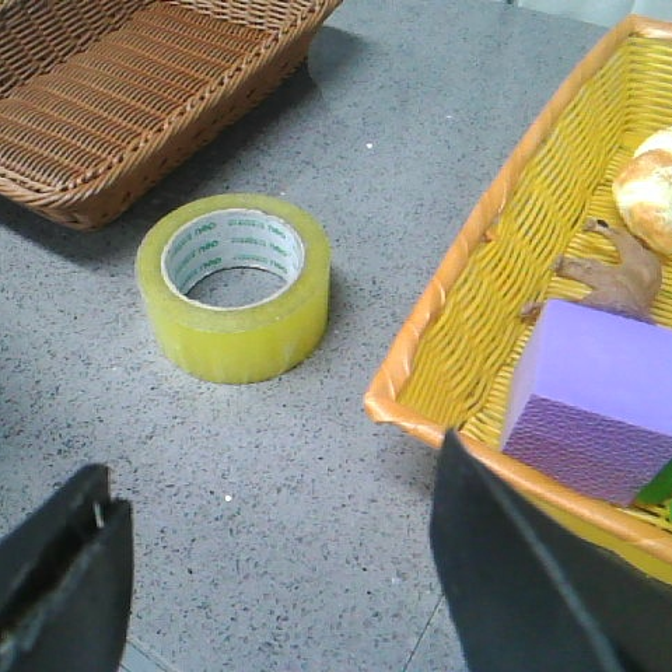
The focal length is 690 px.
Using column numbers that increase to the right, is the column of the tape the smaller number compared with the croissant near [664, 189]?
yes

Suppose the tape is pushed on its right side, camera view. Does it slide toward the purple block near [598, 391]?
no

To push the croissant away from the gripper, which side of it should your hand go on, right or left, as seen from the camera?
left

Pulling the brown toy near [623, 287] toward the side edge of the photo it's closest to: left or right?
right

